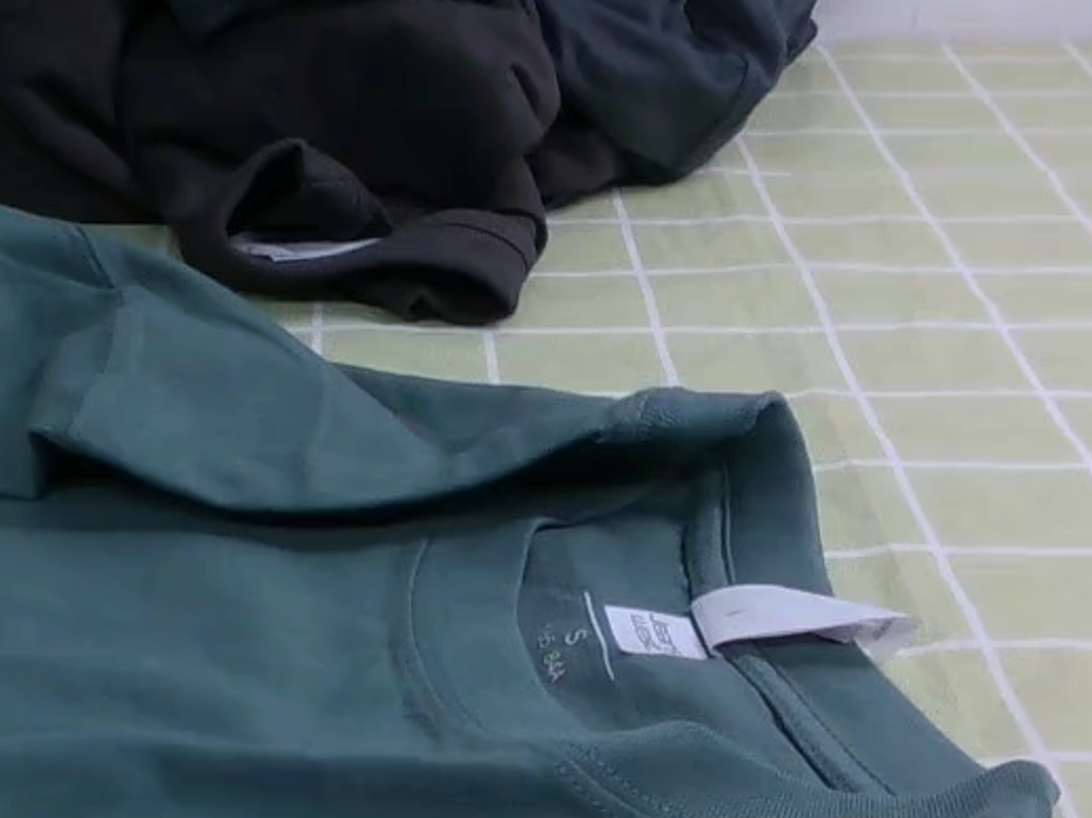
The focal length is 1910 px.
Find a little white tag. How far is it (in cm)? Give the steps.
Pixel: (753, 610)
Endpoints: (692, 613), (917, 628)
Size in the image = sqrt((917 - 692)^2 + (628 - 613)^2) = 225 px
True size ≈ 4.9 cm
Distance = focal length * true size / size in the image = 1910 * 4.9 / 225 = 41.6 cm
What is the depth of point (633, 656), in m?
0.417
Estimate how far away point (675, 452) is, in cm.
45.8
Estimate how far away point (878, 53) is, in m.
0.753
